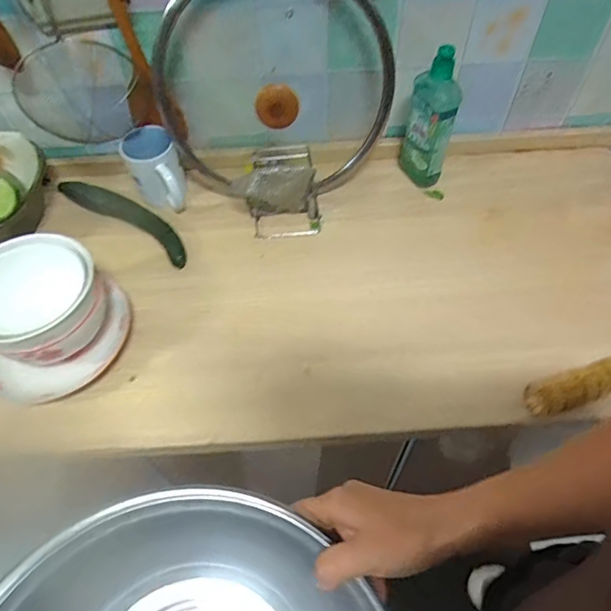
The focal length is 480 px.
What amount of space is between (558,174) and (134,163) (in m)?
0.681

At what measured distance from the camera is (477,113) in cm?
80.7

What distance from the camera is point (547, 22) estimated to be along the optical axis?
745mm

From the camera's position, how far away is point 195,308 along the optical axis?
662 mm

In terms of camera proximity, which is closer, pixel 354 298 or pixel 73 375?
pixel 73 375

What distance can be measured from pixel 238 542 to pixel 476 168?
26.57 inches

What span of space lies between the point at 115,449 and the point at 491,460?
553mm

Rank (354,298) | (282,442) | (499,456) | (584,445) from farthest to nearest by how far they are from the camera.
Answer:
1. (499,456)
2. (354,298)
3. (282,442)
4. (584,445)

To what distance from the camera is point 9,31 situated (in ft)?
2.052

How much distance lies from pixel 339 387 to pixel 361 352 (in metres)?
0.056

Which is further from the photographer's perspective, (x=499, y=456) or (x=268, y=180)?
(x=499, y=456)

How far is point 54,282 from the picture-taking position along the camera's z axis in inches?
22.04

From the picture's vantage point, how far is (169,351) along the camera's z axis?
627 mm

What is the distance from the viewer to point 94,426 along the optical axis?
586 mm

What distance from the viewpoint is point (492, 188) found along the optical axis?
771 mm

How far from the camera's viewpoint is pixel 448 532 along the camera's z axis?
296 mm

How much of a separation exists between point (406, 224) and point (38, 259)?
512mm

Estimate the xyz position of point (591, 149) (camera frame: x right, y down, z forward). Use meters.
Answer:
(0.486, -0.265, 0.815)

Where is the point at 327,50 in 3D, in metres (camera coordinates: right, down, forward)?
(0.031, -0.359, 0.677)

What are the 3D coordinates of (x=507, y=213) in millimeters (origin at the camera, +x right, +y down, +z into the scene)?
(316, -144, 749)

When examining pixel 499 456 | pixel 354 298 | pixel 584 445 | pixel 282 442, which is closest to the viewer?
pixel 584 445

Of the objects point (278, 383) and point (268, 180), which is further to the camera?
point (268, 180)

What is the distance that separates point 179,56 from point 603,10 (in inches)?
23.93
